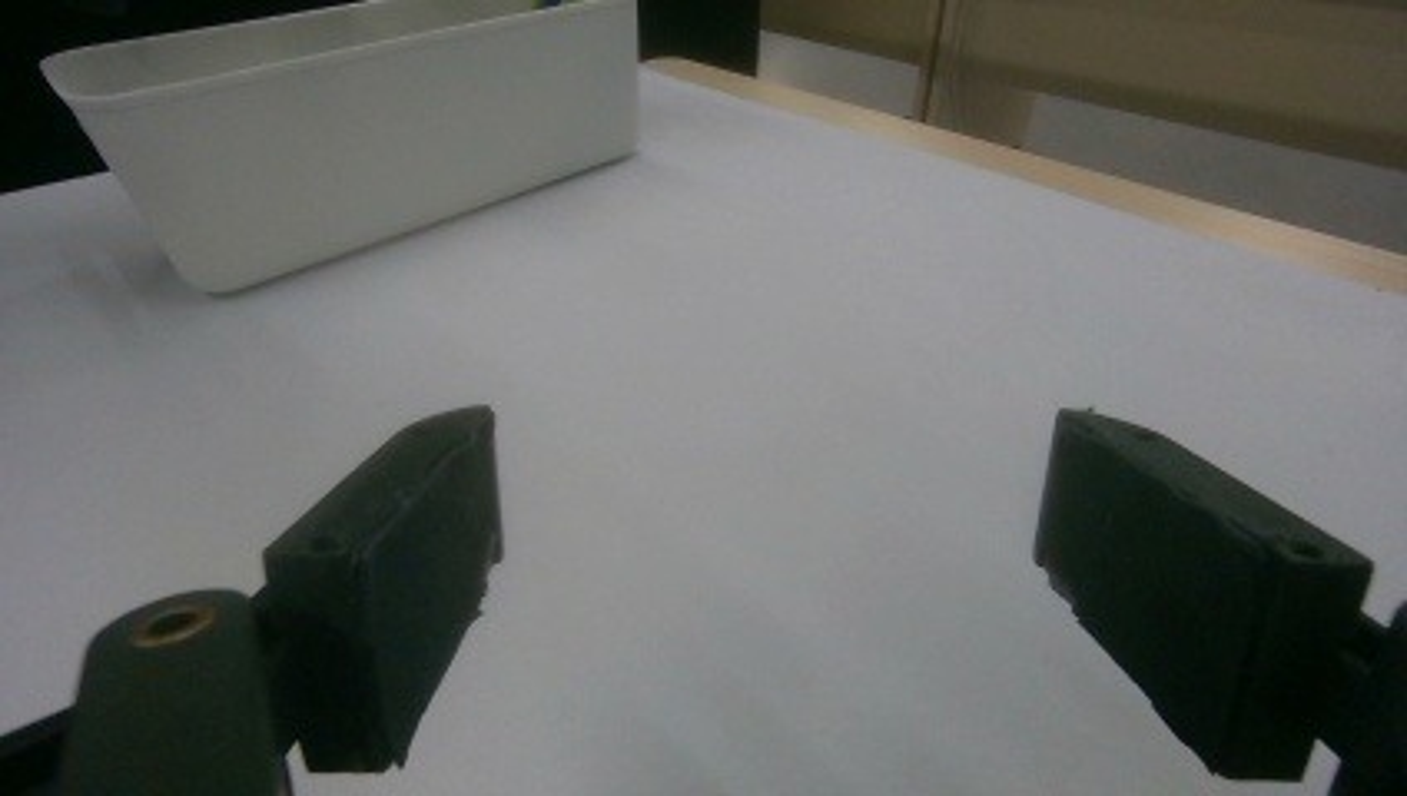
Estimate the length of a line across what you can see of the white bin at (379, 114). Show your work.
Real size ≈ 27.2 cm
Edge pixels: (116, 176), (637, 91)
Size in the image = √((637 − 116)² + (176 − 91)²) = 528 px
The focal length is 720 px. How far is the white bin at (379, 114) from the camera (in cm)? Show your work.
Distance from the camera = focal length × real size ÷ size in the image = 720 × 27.2 ÷ 528 = 37.1 cm
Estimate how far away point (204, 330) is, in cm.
33.6
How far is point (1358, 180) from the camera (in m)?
1.604
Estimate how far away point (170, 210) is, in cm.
32.8
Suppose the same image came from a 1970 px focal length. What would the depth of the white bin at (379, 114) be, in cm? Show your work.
Distance from the camera = focal length × real size ÷ size in the image = 1970 × 27.2 ÷ 528 = 101.5 cm
